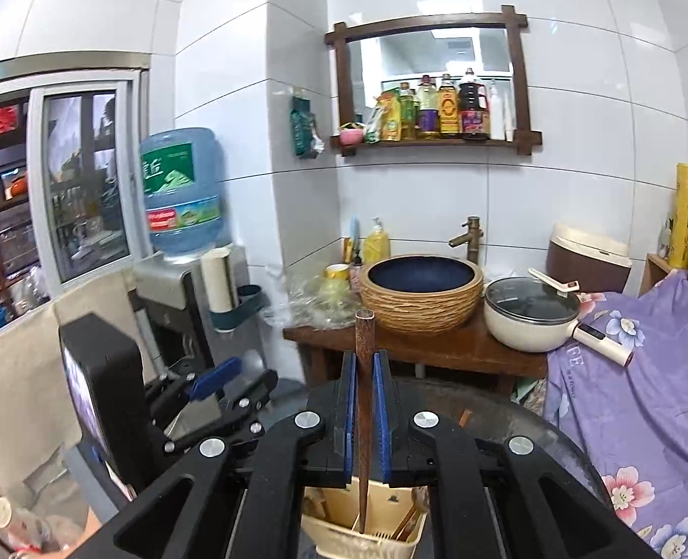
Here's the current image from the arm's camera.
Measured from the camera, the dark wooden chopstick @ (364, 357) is 5 inches away.
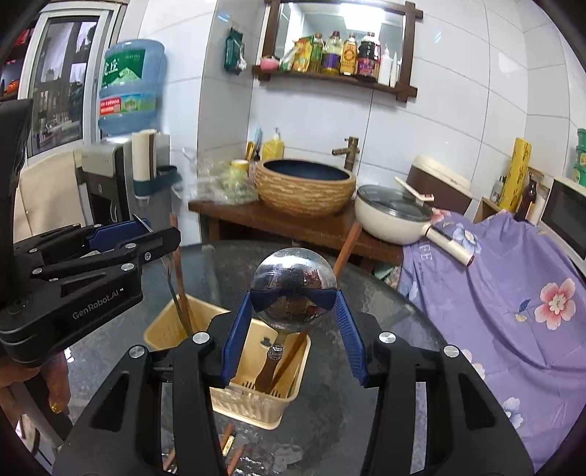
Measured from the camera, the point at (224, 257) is 21 inches away.
